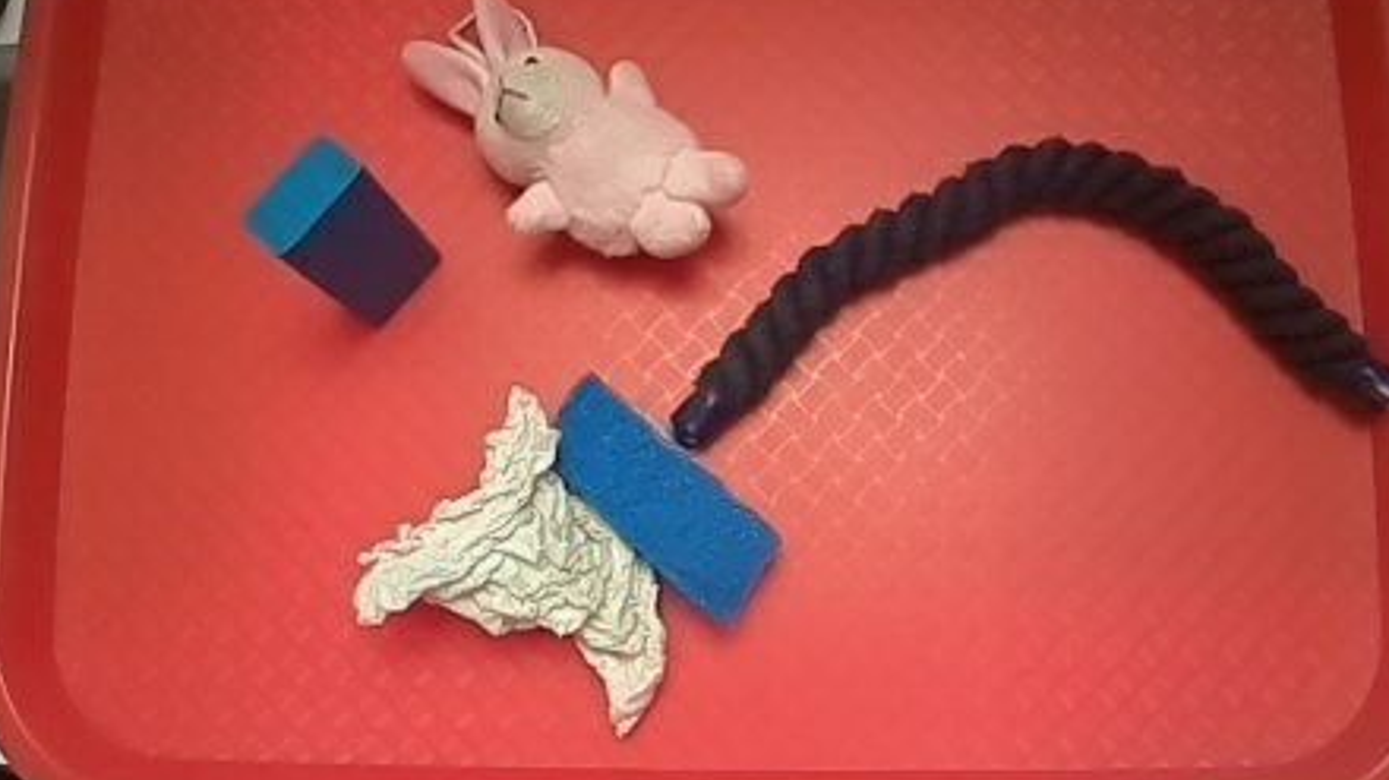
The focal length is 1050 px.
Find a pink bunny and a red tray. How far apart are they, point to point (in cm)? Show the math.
Pink bunny: at (582, 150), depth ≈ 26.7 cm
Red tray: at (99, 671), depth ≈ 28.9 cm
Difference across the image ≈ 19.7 cm
Depth difference = 28.9 - 26.7 = 2.2 cm
Total distance = √(difference across the image² + depth difference²) = √(19.7² + 2.2²) = 19.8 cm
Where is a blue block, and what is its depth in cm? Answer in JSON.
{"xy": [342, 228], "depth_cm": 24.6}
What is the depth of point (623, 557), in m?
0.271
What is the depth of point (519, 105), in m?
0.261
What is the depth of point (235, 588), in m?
0.290
